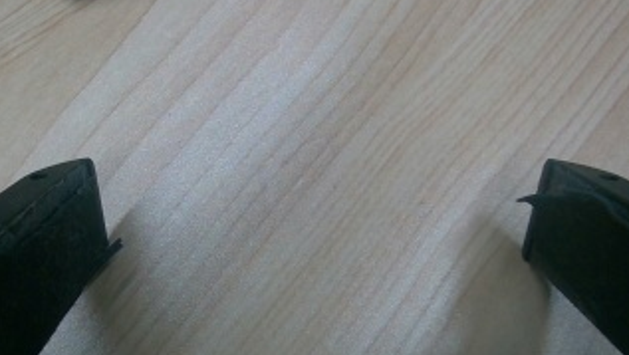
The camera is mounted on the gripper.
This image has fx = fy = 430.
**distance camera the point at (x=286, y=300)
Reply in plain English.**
The point at (x=286, y=300) is at a depth of 3.6 inches.

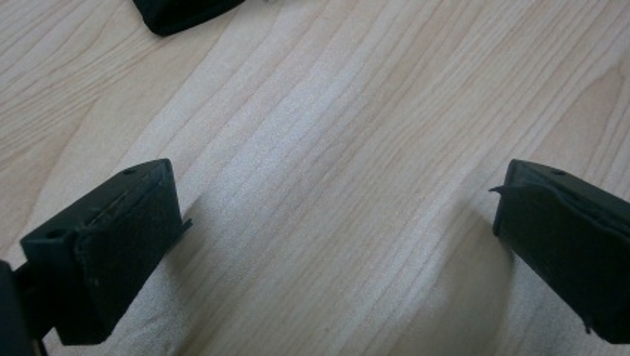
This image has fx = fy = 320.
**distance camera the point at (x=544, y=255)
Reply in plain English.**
The point at (x=544, y=255) is at a depth of 2.8 inches.

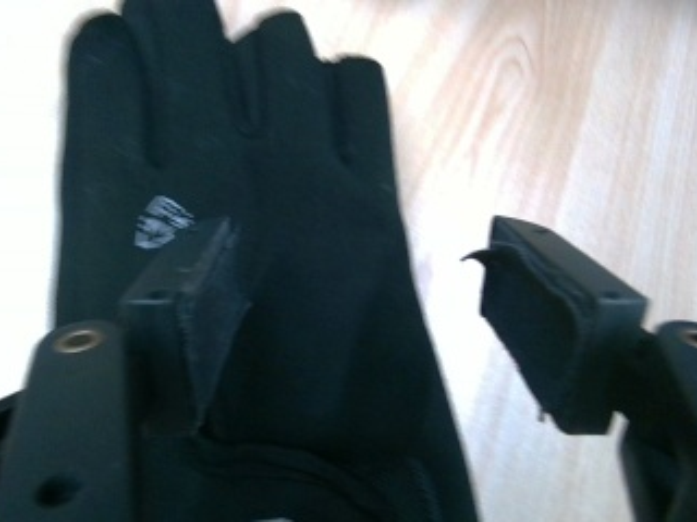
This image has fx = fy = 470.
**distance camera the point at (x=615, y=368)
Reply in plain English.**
The point at (x=615, y=368) is at a depth of 3.0 inches.

